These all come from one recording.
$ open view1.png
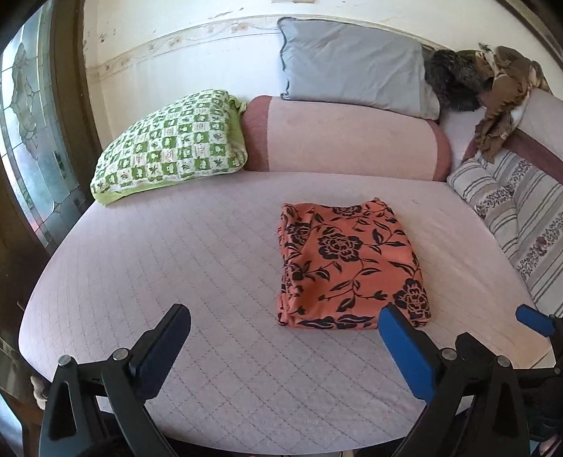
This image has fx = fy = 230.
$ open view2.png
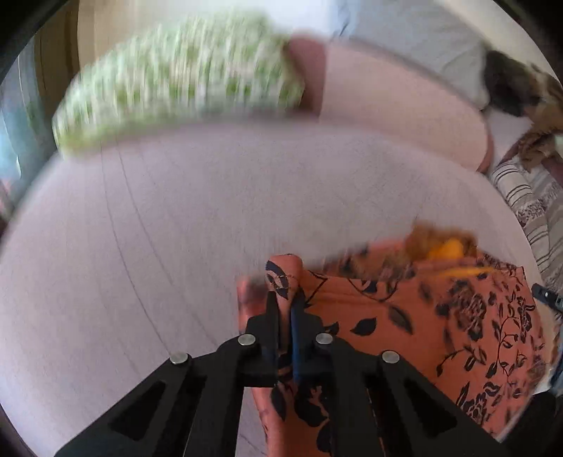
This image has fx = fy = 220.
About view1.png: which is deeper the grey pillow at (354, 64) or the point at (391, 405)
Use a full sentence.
Of the two, the grey pillow at (354, 64) and the point at (391, 405), the farther is the grey pillow at (354, 64).
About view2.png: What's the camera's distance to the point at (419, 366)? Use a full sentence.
Relative to the camera, the point at (419, 366) sits at a depth of 4.7 in.
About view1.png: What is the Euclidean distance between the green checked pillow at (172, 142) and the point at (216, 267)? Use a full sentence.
The straight-line distance between the green checked pillow at (172, 142) and the point at (216, 267) is 16.5 in.
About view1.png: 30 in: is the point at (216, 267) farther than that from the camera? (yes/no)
no
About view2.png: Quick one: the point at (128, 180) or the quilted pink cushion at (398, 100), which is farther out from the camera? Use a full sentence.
Of the pair the quilted pink cushion at (398, 100) and the point at (128, 180), the one farther out is the quilted pink cushion at (398, 100).
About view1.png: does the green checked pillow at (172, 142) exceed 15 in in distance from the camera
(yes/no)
yes
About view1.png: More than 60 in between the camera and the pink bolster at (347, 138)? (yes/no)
no
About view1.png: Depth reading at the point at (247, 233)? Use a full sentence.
The picture puts the point at (247, 233) at a depth of 18.9 in.
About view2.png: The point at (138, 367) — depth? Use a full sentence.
The point at (138, 367) sits 4.2 in from the camera.
